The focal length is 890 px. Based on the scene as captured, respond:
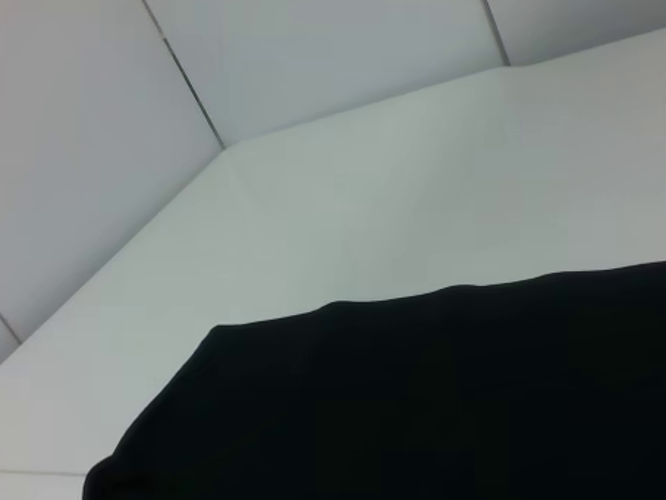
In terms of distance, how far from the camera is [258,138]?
3.777ft

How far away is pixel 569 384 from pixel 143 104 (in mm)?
751

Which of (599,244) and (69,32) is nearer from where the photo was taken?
(599,244)

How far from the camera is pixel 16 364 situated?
863 millimetres

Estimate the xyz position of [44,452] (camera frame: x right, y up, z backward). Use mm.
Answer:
(-224, -157, -679)

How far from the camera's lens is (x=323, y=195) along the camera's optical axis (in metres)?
0.87

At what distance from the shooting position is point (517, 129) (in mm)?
796

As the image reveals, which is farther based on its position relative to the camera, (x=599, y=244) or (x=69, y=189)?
(x=69, y=189)

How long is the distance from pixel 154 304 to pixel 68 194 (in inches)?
9.19

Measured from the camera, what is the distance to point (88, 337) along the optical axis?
83.8 cm

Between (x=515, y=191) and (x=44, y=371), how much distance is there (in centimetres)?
45.5

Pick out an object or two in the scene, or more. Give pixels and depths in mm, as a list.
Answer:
- black shirt [478,475]: 443 mm

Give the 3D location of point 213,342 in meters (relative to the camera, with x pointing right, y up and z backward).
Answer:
(-0.095, -0.073, -0.699)

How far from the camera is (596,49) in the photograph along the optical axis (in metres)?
0.87

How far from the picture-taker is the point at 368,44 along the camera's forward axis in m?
0.99

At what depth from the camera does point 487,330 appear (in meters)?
0.54

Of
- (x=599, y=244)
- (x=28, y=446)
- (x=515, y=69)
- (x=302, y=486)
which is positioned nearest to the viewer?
(x=302, y=486)

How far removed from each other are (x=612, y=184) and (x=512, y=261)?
97 millimetres
